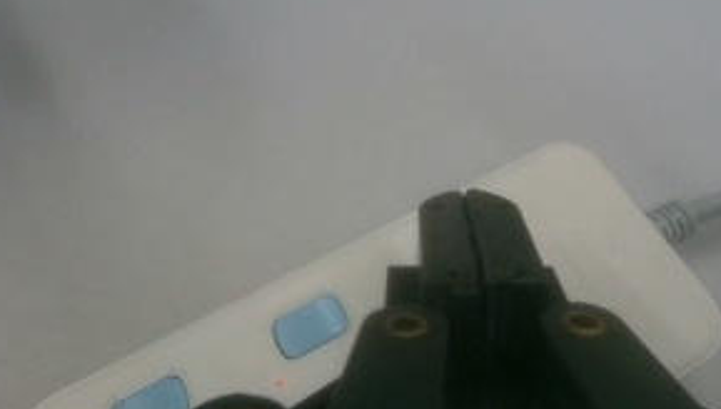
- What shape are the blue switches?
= Rectangular with rounded corners.
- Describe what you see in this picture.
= A dark gripper with its jaws closed is over a white power strip with blue switches and a grey cable, on a plain grey surface.
- 7 inches — is the strip at (612, 275) closer than that to the camera? Return a boolean.
= True
- depth from camera for point (11, 235)
In inches, please. Roughly is fine. Just the number.
= 8
- the depth at point (71, 115)? In inches, please. Roughly is fine. Just the number.
= 8
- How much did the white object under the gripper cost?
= The photo can't tell me its price.
- At what distance from the camera does point (587, 113) appear? In inches, please. Roughly is fine. Just the number.
= 7
